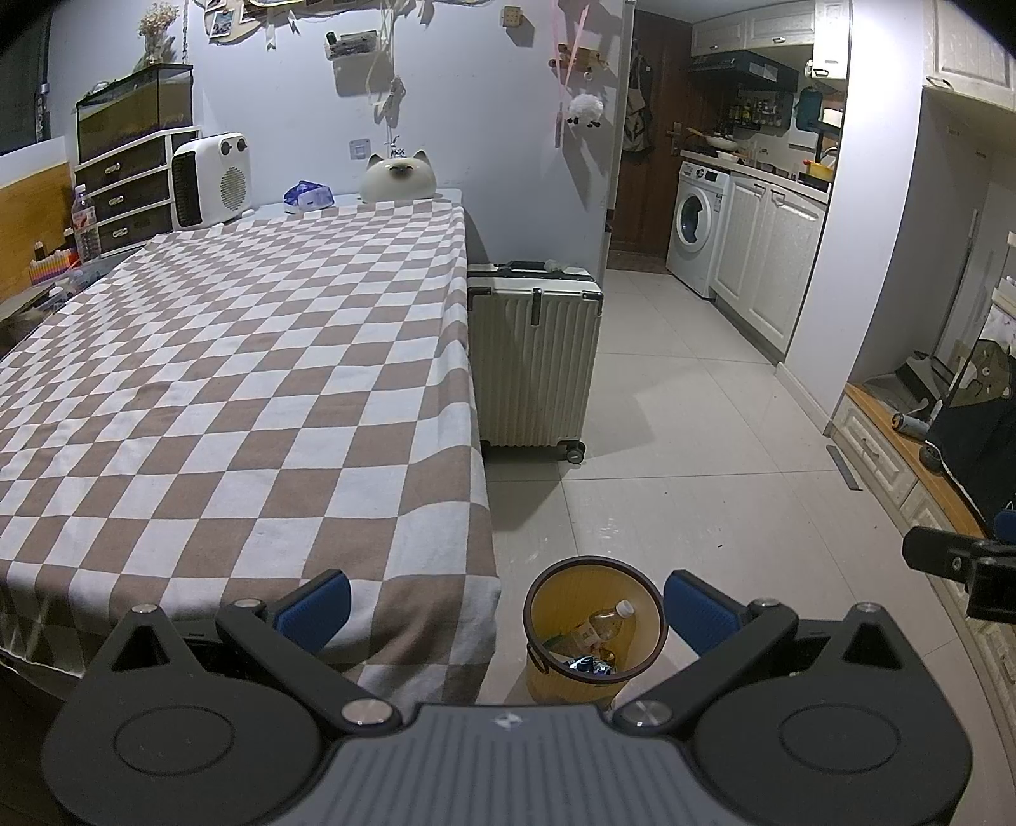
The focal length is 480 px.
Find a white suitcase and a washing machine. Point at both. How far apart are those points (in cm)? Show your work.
White suitcase: pixel (534, 325), depth ≈ 112.4 cm
Washing machine: pixel (703, 190), depth ≈ 233.8 cm
Gap across the image ≈ 172.2 cm
Depth gap = 233.8 - 112.4 = 121.4 cm
Distance = √(gap across the image² + depth gap²) = √(172.2² + 121.4²) = 210.7 cm
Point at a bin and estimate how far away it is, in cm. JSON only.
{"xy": [580, 586], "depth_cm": 84.7}
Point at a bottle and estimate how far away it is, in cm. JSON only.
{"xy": [604, 623], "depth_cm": 84.5}
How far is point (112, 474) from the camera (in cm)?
23.9
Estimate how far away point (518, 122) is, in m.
0.972
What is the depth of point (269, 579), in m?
0.193
